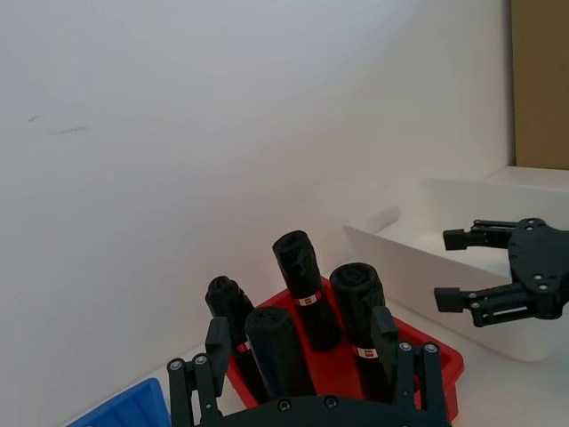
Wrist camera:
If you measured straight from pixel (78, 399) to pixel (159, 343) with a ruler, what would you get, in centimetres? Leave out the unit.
12.0
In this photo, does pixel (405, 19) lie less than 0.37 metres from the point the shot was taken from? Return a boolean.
False
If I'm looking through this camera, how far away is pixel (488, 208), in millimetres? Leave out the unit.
521
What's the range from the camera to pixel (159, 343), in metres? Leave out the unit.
0.509
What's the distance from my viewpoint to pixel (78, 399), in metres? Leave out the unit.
0.468
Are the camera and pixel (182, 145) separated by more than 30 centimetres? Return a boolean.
True
